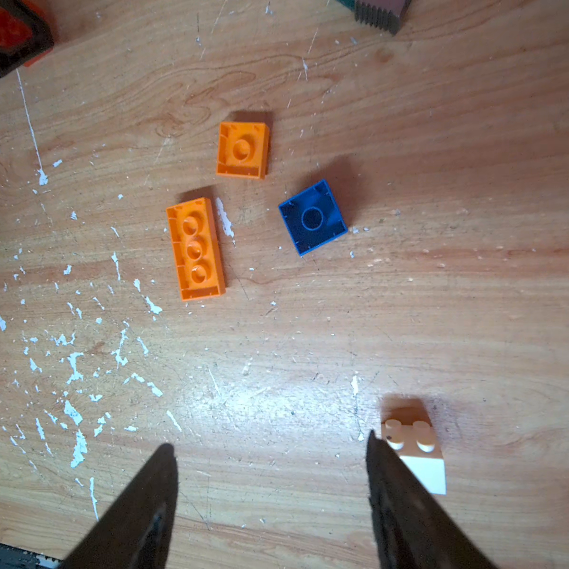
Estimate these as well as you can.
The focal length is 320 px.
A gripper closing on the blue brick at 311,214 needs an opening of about 32mm.
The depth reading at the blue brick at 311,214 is 193mm.
